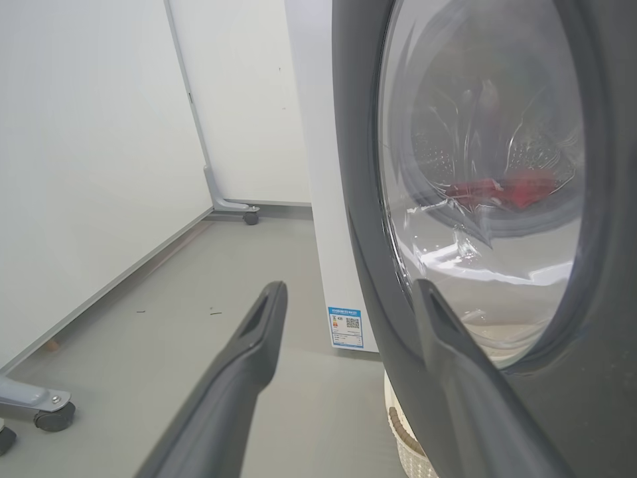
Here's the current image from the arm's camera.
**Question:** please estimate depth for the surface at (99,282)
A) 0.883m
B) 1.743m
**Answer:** A) 0.883m

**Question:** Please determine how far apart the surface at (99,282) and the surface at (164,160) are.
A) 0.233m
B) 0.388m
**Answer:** B) 0.388m

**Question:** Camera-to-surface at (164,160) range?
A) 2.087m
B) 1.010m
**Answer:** B) 1.010m

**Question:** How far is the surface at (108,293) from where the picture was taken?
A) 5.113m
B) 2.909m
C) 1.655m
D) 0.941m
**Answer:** D) 0.941m

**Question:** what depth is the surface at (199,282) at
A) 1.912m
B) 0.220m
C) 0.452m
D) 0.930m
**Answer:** D) 0.930m

